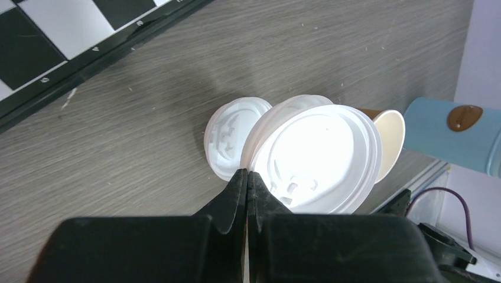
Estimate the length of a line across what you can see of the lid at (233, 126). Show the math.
Actual size: about 7.9 cm
Edges: (211, 167), (249, 97)
Size in pixels = sqrt((249 - 211)^2 + (167 - 97)^2) = 80 px
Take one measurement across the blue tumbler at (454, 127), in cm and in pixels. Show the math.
Actual size: about 9.9 cm
Edges: (449, 162), (459, 103)
Size in pixels = sqrt((459 - 449)^2 + (162 - 103)^2) = 60 px
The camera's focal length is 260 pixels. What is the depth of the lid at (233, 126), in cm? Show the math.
Distance = focal length * actual size / size in pixels = 260 * 7.9 / 80 = 25.7 cm
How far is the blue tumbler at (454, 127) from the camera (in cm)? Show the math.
Distance = focal length * actual size / size in pixels = 260 * 9.9 / 60 = 42.9 cm
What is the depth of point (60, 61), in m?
0.164
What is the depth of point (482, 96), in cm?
55.3
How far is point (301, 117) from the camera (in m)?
0.149
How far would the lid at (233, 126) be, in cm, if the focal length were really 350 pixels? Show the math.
Distance = focal length * actual size / size in pixels = 350 * 7.9 / 80 = 34.6 cm
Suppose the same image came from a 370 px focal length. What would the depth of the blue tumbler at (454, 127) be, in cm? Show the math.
Distance = focal length * actual size / size in pixels = 370 * 9.9 / 60 = 61.0 cm
